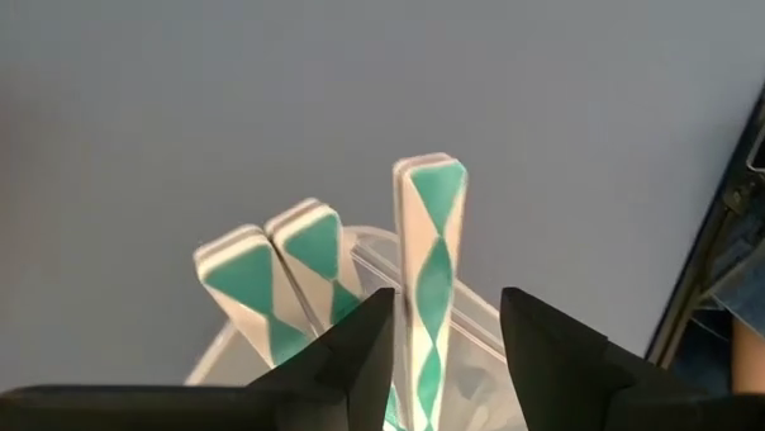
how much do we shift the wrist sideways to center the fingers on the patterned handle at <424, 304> left by 0.6 cm
